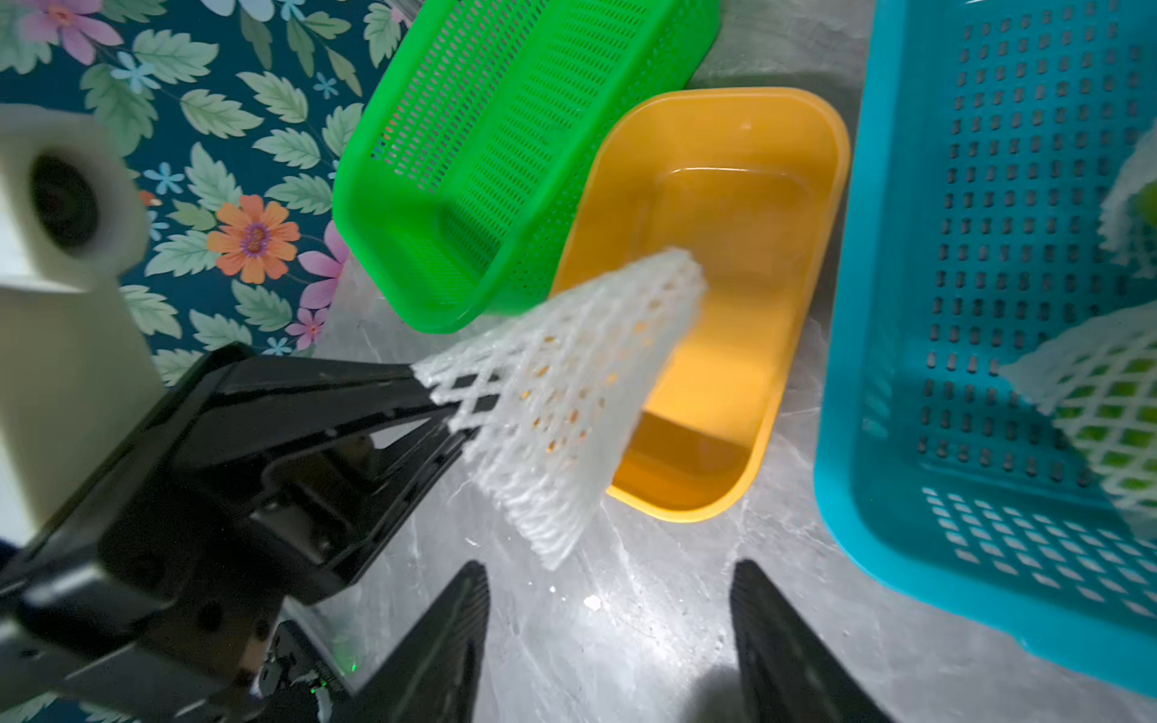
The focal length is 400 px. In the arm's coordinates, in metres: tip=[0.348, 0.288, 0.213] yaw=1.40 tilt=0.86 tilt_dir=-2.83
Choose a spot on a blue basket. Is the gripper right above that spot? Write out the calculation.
Blue basket: at (1010, 99)
Going straight down, the gripper lands at: (742, 516)
Error right in the picture ≈ 0.171 m
Error up in the picture ≈ 0.224 m
Picture right, in the arm's axes = (cos(yaw), sin(yaw)) = (cos(1.40), sin(1.40)) = (0.170, 0.985)
Picture up, in the arm's axes = (-sin(yaw), cos(yaw)) = (-0.985, 0.170)
Move = error right × picture right + error up × picture up = 0.171 × (0.170, 0.985) + 0.224 × (-0.985, 0.170) = (-0.192, 0.207) m
Goal = tip + move = (0.348, 0.288) + (-0.192, 0.207) = (0.156, 0.495) m
Distance to move = √((-0.192)² + 0.207²) = 0.282 m
Lined up (within 0.02 m)? 0.282 ≥ 0.02, so no
